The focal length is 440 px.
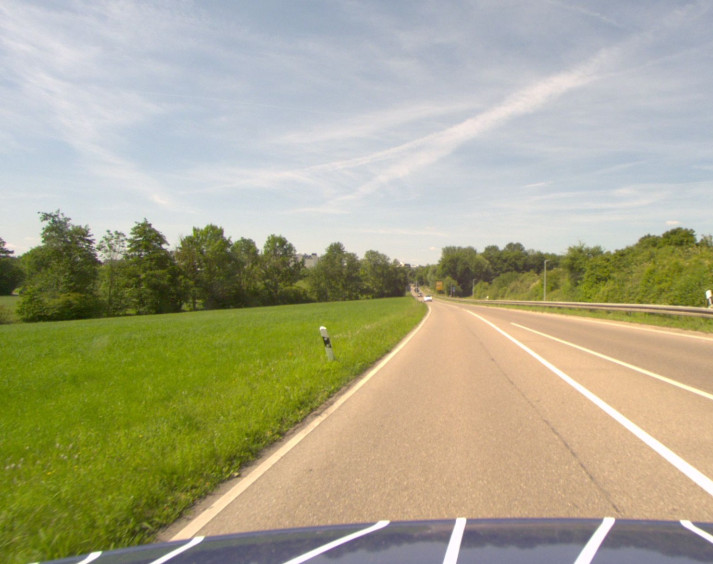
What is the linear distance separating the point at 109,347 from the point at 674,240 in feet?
119

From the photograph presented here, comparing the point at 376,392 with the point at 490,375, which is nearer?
the point at 376,392

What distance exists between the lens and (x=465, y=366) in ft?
32.0

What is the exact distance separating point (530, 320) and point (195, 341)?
15.6 m

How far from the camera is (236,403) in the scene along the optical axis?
24.1ft

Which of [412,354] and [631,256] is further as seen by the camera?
[631,256]

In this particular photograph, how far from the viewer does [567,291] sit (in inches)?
1446

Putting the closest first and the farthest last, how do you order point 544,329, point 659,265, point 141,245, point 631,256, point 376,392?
point 376,392
point 544,329
point 659,265
point 631,256
point 141,245

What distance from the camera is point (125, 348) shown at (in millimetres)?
16693

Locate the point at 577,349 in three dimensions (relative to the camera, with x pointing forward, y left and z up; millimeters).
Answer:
(10938, -6144, -1854)

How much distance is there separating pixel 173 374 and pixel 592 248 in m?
33.6

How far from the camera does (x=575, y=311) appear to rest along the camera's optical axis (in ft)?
76.4

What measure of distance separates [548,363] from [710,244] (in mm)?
24594

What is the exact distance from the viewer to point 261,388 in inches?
358

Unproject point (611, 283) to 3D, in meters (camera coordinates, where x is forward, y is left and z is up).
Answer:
(26.89, -17.65, -0.06)

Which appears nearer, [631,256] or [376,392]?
[376,392]

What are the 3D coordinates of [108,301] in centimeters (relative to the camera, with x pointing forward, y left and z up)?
(7926, 3614, -317)

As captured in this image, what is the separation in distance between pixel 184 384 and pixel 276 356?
3.33 metres

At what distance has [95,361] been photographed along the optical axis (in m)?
14.9

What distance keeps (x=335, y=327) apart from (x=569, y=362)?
14569 millimetres

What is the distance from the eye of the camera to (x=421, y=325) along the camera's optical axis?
2422 centimetres

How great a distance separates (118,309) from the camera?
79.6m

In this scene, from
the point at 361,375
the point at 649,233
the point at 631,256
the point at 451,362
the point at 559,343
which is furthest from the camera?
the point at 649,233
